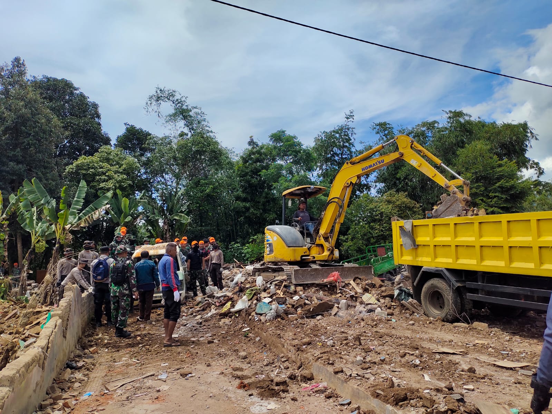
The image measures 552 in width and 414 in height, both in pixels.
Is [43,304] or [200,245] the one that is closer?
[43,304]

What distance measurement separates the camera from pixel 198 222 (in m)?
24.9

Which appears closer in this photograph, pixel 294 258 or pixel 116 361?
pixel 116 361

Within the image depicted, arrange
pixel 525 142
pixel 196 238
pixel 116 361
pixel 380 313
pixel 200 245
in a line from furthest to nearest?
pixel 196 238 > pixel 525 142 > pixel 200 245 > pixel 380 313 > pixel 116 361

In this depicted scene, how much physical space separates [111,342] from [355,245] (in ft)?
39.6

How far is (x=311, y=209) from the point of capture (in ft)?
68.6

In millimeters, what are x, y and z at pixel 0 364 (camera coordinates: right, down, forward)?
(-2692, 1537, 3781)

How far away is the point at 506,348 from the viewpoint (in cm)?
547

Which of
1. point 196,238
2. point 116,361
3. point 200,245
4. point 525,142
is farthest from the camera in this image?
point 196,238

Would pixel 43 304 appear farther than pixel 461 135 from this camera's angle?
No

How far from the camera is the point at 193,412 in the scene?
4203mm

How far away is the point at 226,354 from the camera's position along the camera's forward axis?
657 cm

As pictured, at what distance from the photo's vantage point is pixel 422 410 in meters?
3.47

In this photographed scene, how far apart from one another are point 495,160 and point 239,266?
13663 mm

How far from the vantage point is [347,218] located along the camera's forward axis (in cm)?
1883

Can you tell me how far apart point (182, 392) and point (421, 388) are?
9.23ft

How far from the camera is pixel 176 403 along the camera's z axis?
14.5ft

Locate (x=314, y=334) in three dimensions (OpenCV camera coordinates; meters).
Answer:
(0.64, 2.14, 6.46)

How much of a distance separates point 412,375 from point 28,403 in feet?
12.9

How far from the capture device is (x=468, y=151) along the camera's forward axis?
18.0 m

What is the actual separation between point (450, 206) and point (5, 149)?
21902 mm

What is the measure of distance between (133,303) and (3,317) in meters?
3.90

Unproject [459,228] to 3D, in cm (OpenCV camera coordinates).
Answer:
(321, 38, 678)
